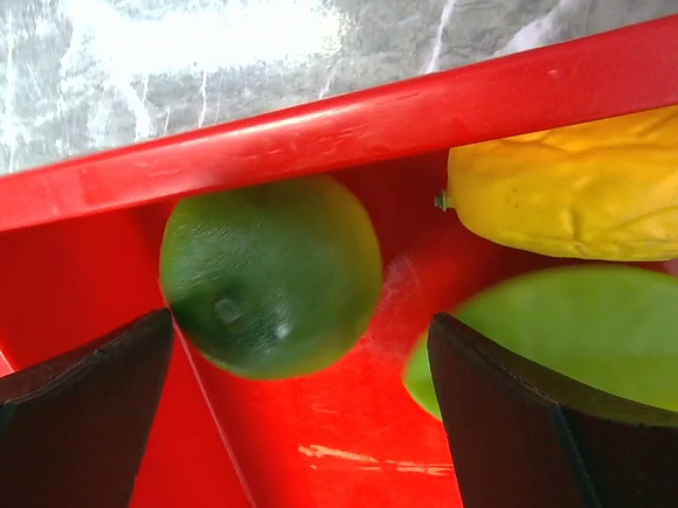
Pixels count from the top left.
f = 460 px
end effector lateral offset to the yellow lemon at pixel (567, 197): Right by 6.8 centimeters
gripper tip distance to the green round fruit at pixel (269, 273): 2.8 centimeters
